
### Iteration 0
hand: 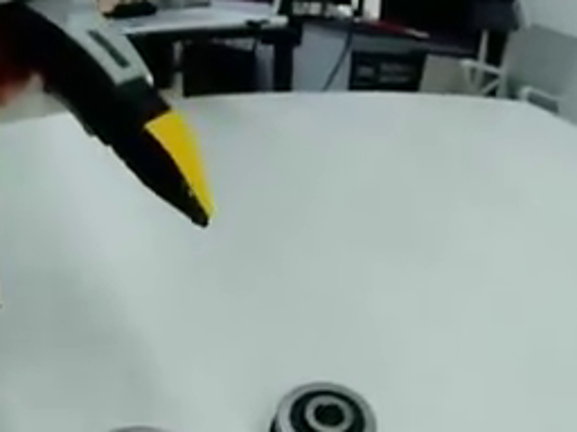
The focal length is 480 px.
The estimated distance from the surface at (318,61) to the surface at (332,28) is 15.6 centimetres.
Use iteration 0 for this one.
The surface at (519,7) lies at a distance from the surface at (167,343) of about 223.9 centimetres.

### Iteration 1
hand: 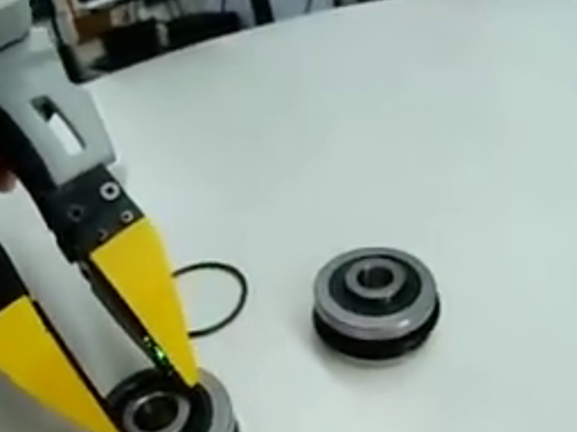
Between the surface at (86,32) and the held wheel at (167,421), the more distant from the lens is the surface at (86,32).
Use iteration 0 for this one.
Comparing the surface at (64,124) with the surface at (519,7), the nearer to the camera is the surface at (64,124).
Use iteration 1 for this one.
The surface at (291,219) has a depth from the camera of 22.9 centimetres.
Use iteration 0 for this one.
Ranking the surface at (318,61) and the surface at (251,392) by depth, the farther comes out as the surface at (318,61).
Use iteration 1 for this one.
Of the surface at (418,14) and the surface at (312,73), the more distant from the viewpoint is the surface at (418,14).
